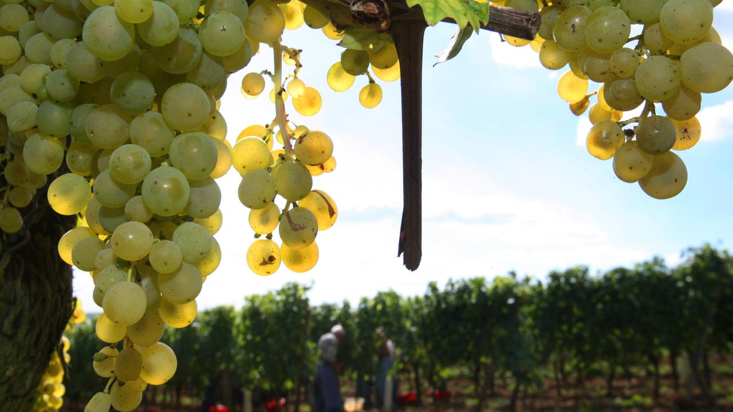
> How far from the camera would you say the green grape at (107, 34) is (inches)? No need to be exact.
around 10 in
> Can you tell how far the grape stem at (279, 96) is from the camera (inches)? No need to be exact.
around 12 in
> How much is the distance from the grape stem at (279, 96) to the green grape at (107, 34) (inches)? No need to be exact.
around 3 in
